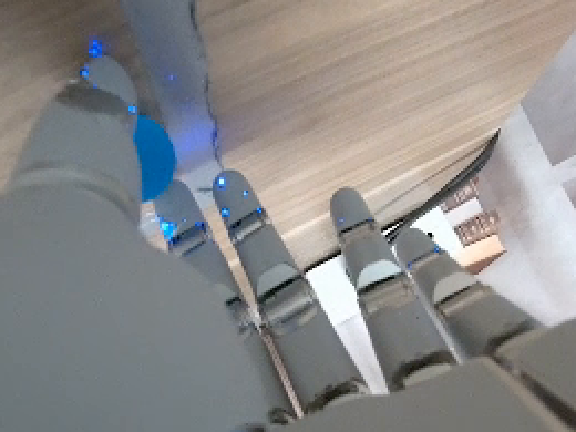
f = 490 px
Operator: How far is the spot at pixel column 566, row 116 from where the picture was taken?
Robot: 46.3 cm
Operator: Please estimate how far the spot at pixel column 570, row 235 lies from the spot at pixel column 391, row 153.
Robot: 26.7 cm
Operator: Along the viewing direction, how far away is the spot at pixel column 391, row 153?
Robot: 29.9 cm
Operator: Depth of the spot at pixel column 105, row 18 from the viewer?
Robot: 12.6 cm
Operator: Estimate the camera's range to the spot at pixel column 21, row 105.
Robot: 13.3 cm
